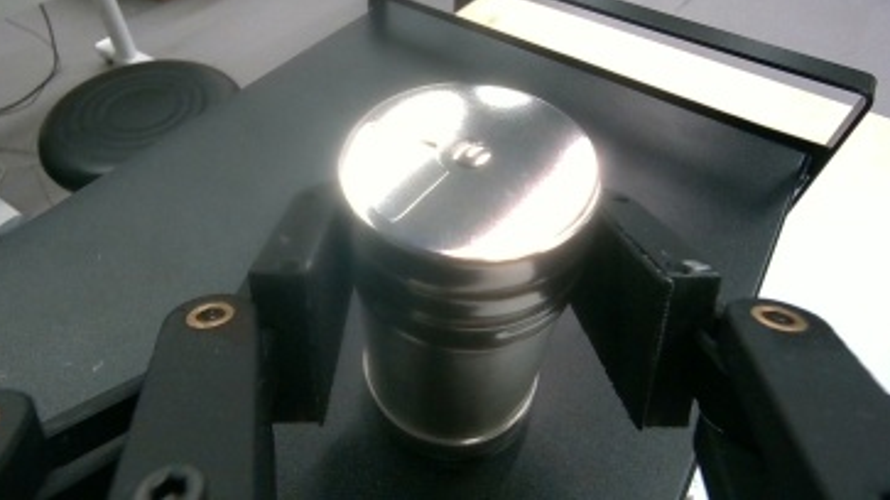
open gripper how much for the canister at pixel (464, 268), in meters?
0.029

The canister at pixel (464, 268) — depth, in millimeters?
62

